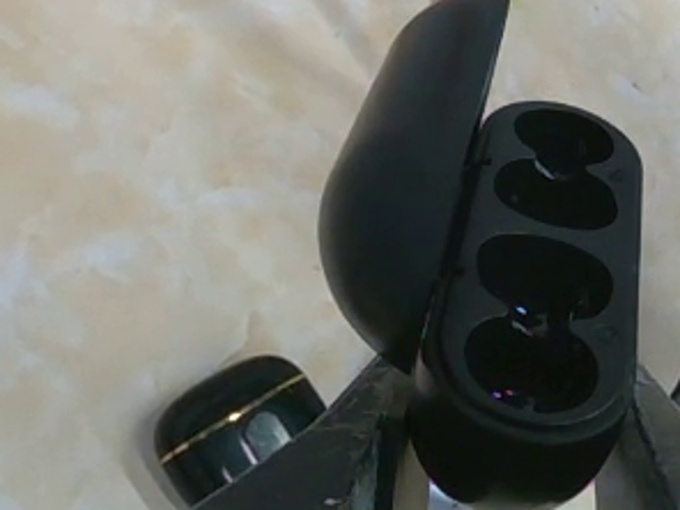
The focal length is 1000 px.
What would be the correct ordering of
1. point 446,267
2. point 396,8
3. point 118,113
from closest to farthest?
1. point 446,267
2. point 118,113
3. point 396,8

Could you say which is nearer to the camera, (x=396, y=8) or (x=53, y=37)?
(x=53, y=37)

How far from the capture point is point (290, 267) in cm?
36.9

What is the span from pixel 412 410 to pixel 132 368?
0.23 m

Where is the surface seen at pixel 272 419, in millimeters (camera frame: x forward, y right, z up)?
(316, -20, -51)

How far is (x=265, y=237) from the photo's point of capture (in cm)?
37.0

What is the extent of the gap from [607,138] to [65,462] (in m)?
0.23

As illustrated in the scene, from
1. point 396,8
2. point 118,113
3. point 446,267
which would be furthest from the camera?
point 396,8

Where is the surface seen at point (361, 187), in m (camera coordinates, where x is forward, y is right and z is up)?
(0.105, 0.003, 0.007)

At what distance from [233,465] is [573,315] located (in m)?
0.21

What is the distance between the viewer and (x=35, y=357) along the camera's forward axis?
1.049 ft

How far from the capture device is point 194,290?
350 mm

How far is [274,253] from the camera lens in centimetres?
36.8

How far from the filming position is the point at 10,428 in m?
0.31

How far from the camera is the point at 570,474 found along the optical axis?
10.3cm

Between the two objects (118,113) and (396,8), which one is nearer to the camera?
(118,113)

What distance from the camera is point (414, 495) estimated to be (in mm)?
115

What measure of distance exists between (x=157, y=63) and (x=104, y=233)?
7.5cm

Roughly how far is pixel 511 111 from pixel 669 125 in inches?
15.66

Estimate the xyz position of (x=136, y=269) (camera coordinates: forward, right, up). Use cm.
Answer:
(34.5, -6.5, -0.5)

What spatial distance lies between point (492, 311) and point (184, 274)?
0.836 feet

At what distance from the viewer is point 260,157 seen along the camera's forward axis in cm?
38.4
